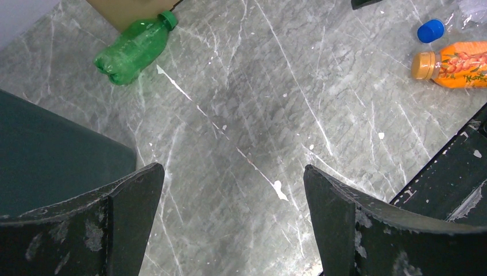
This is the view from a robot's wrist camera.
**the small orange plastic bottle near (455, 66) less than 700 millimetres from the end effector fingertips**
yes

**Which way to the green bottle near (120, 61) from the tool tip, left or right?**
For the green bottle near (120, 61), it's left.

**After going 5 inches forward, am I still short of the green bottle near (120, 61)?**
yes

